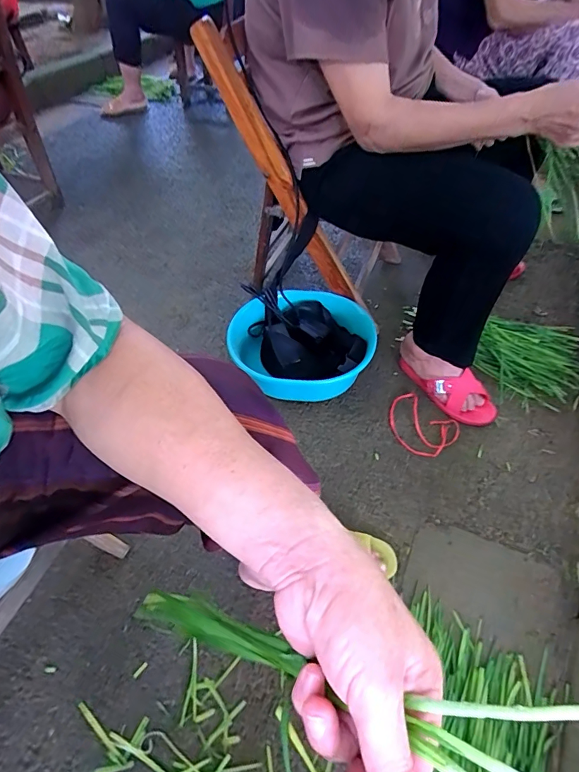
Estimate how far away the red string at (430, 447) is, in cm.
89.0
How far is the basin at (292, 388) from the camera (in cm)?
96.1
